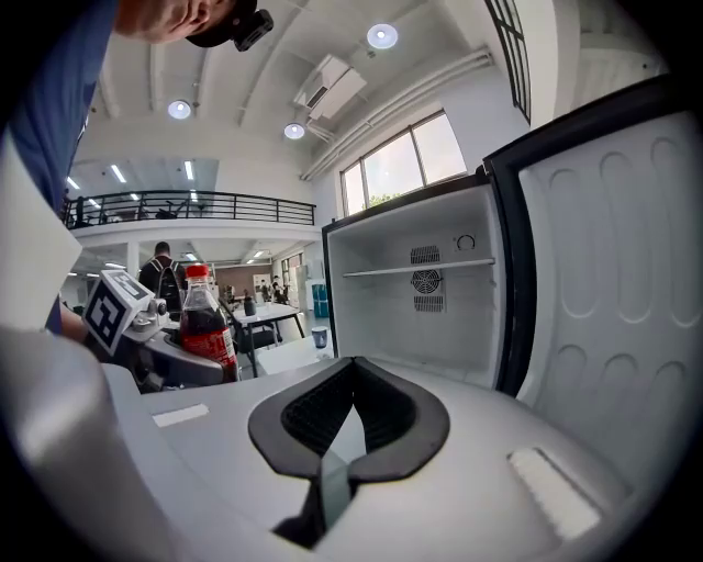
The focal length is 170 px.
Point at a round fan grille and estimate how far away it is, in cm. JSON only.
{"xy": [425, 281], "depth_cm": 47.2}
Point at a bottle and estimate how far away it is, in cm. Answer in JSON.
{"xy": [205, 336], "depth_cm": 14.3}
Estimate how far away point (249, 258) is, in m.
5.468
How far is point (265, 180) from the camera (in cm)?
423.1
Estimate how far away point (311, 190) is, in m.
5.309
